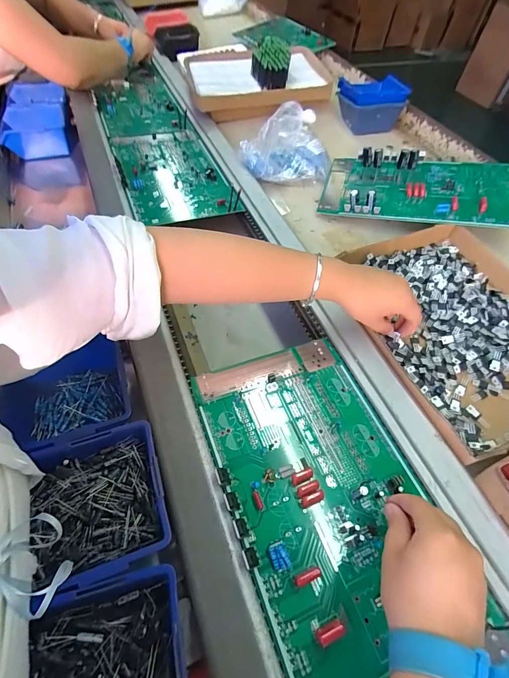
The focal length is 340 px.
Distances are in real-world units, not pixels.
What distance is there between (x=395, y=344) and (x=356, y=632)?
289 millimetres

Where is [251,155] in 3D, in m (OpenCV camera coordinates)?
(-0.006, -0.358, 0.662)

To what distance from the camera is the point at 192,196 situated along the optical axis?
0.636 metres

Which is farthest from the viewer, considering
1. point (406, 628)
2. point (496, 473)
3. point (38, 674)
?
point (496, 473)

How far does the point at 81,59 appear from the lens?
2.568 feet

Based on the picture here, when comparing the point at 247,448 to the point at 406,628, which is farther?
the point at 247,448

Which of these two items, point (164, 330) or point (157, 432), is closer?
point (157, 432)

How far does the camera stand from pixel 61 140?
0.747 m

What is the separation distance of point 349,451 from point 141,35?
4.064 feet

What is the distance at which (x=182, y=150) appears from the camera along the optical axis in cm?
72.4

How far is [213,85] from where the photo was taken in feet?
2.681

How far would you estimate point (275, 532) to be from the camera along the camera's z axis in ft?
1.011

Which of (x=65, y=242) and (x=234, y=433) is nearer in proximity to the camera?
(x=65, y=242)

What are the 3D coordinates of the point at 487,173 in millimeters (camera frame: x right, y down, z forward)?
(412, -293, 601)

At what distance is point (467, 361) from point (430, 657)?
0.318 metres

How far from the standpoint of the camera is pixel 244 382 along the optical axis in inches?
15.61

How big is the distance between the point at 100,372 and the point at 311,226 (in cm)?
42.2

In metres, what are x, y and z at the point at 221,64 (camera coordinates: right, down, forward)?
(-0.088, -0.736, 0.910)

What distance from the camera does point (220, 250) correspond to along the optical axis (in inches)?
13.13

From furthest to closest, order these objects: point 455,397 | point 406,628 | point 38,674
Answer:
point 455,397 → point 38,674 → point 406,628

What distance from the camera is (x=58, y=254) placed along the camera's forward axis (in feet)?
0.889

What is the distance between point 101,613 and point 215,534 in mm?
108

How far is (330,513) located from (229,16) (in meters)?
1.898
